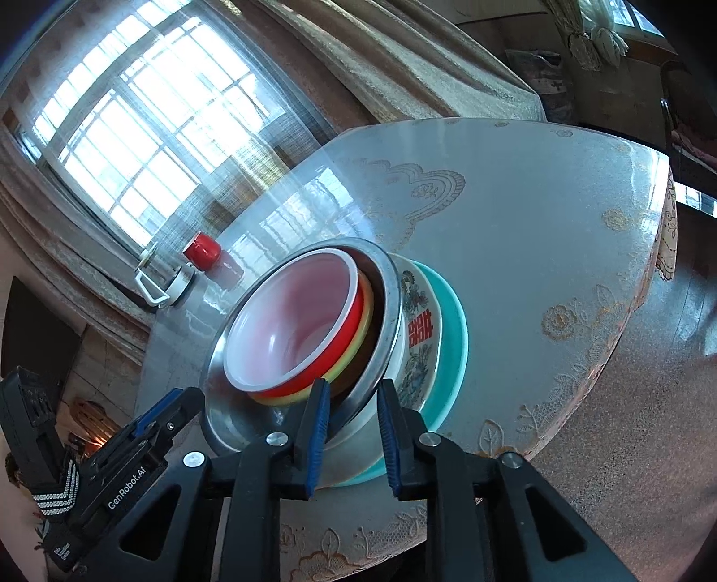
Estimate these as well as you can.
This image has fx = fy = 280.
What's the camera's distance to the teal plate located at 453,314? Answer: 0.175m
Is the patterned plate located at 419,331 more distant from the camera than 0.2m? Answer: No
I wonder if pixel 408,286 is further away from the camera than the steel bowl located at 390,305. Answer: Yes
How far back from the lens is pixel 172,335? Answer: 0.557m
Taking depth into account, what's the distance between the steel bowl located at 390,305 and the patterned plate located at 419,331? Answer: 0.036m
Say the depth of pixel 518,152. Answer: 0.266m
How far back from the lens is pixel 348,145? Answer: 0.660m
